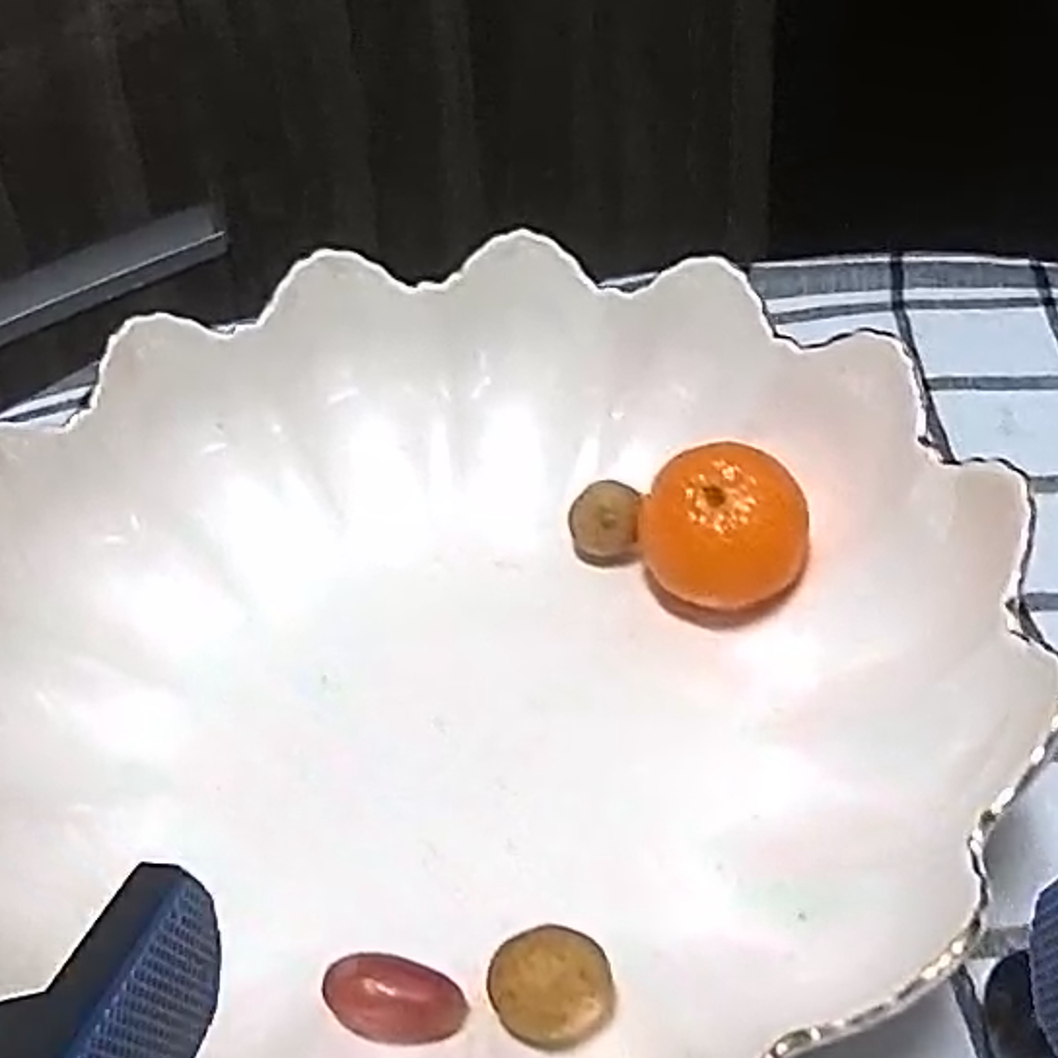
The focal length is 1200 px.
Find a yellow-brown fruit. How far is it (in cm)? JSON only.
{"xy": [553, 983], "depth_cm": 22.8}
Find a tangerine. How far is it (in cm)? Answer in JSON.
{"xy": [728, 526], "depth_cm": 31.4}
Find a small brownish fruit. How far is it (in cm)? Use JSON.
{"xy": [605, 522], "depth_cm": 33.8}
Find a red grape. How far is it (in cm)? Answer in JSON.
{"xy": [397, 992], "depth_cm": 23.6}
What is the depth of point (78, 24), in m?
0.54
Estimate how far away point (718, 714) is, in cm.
31.0
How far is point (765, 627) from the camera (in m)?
0.33
